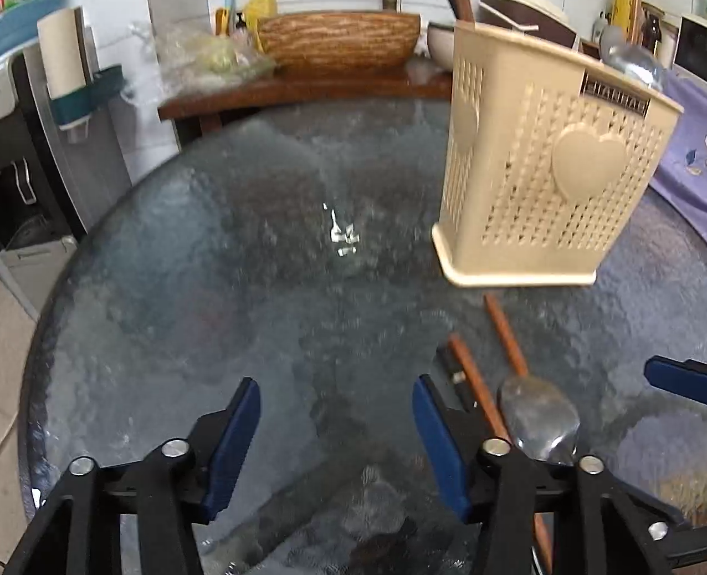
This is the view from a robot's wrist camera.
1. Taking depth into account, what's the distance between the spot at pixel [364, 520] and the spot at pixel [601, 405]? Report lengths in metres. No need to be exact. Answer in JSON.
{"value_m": 0.15}
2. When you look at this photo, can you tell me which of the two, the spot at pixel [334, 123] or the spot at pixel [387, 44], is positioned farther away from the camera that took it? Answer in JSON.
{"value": "spot at pixel [387, 44]"}
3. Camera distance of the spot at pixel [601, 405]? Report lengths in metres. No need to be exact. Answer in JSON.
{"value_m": 0.16}
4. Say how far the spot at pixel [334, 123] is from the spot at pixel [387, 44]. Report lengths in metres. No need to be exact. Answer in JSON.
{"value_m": 0.34}
